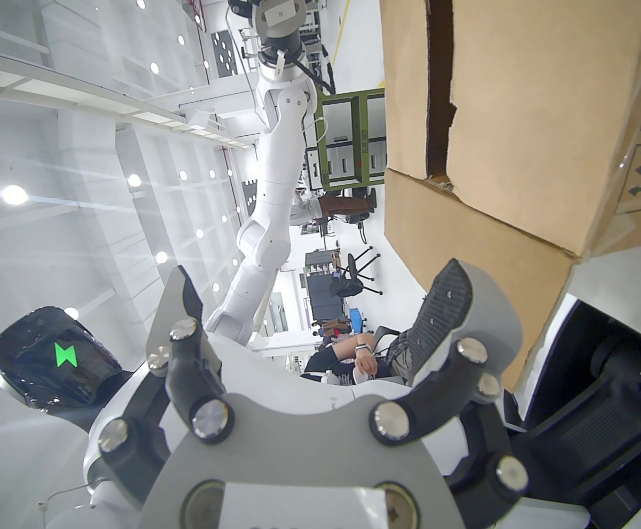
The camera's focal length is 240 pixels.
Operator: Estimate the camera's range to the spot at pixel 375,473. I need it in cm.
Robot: Approximately 4.8 cm.
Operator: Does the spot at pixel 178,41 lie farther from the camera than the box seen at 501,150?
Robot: Yes.
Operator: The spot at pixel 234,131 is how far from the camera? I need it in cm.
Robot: Approximately 635.1 cm.
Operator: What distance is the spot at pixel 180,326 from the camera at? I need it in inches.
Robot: Approximately 3.4 in.
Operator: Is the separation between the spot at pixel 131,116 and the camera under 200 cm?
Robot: No.
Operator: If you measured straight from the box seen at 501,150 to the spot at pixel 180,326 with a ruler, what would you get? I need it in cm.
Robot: Approximately 20.0 cm.
